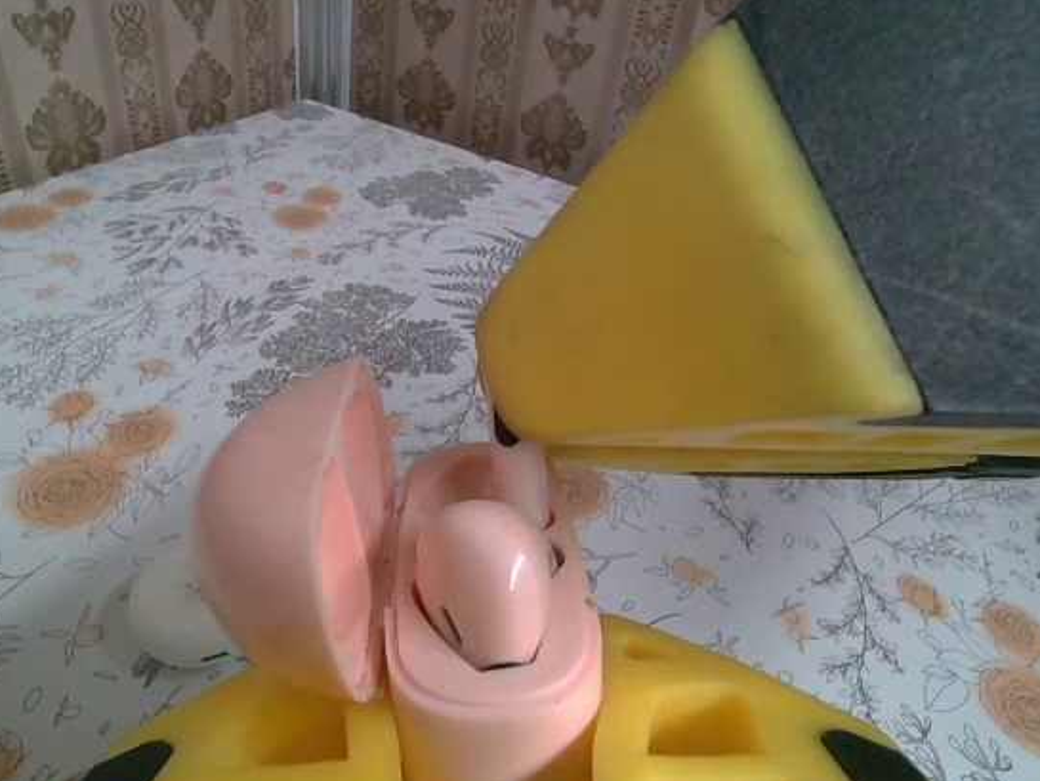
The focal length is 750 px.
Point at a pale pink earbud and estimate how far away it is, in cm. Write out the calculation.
Position in the image: (491, 587)
Edges: (478, 667), (485, 501)
Apparent size = sqrt((485 - 478)**2 + (667 - 501)**2) = 166 px
True size ~ 1.5 cm
Distance from the camera = focal length * true size / apparent size = 750 * 1.5 / 166 = 6.8 cm
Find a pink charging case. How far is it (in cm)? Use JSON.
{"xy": [495, 724], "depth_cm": 6.2}
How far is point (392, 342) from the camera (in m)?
0.432
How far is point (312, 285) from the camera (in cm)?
46.9
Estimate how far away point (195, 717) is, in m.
0.068
